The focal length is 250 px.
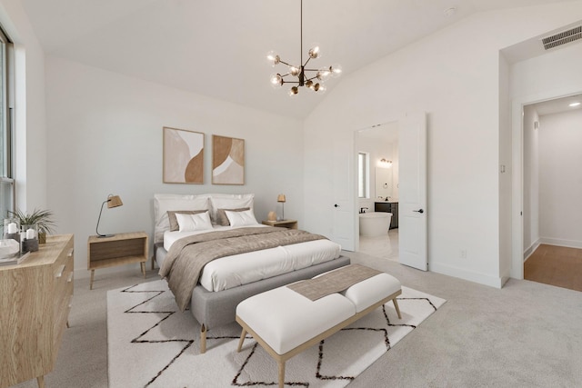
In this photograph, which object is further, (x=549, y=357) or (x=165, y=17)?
(x=165, y=17)

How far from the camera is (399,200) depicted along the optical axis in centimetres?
407

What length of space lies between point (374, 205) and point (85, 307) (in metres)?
7.01

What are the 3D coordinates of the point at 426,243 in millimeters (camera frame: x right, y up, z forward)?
(2047, -739, 3715)

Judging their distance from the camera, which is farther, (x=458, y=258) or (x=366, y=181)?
(x=366, y=181)

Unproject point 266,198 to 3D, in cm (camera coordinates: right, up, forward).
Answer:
(-51, -10, 523)

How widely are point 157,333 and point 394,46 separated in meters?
4.96

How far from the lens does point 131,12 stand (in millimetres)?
2885

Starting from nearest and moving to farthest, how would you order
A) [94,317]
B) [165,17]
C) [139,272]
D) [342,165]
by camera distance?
[94,317], [165,17], [139,272], [342,165]

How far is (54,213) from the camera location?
10.4ft

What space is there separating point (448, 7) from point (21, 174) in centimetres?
515

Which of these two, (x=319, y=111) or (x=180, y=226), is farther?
(x=319, y=111)

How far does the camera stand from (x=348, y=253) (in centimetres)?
471

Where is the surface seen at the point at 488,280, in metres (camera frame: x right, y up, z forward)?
(2.53, -1.10, 3.15)

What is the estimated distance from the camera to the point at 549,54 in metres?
3.10

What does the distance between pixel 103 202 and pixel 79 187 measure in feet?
1.06

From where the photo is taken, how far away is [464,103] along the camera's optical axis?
11.1 ft

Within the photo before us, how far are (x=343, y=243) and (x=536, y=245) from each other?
12.9ft

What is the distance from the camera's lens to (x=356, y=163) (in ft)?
16.0

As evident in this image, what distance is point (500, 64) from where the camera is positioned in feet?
10.3

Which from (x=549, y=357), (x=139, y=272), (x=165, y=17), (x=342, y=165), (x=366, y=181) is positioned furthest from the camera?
(x=366, y=181)

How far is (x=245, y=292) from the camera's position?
2090 millimetres

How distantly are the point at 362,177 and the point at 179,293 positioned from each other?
638cm
